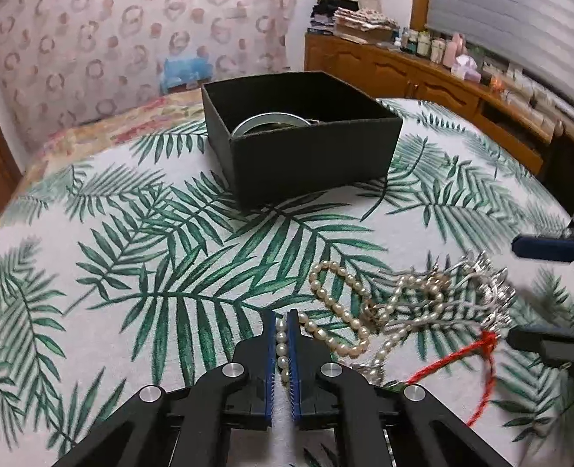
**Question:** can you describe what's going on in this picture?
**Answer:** a gripper is reaching over a surface covered in a white cloth with green leaves printed on it. there's a tangle of beaded and silvery jewelry with a red cord on the right, and an open container sits further back. behind that you can see patterned fabric and a wooden cabinet with some things on top.

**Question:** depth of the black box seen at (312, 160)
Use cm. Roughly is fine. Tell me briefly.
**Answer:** The camera is 17 centimetres from the black box seen at (312, 160).

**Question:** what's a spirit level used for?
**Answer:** it's used to check whether a surface is perfectly horizontal or vertical.

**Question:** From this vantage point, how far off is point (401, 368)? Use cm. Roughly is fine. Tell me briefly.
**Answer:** That's 11 centimetres.

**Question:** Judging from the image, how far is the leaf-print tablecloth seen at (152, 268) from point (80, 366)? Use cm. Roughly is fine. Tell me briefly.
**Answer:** Roughly 8 centimetres in a straight line.

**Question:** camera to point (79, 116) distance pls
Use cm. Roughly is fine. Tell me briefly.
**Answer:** The depth is 138 centimetres.

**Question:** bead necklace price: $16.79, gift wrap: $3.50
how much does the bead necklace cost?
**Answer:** $16.79

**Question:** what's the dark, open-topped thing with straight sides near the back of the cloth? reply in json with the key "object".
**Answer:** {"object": "black box"}

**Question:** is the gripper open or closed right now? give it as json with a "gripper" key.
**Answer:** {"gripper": "closed"}

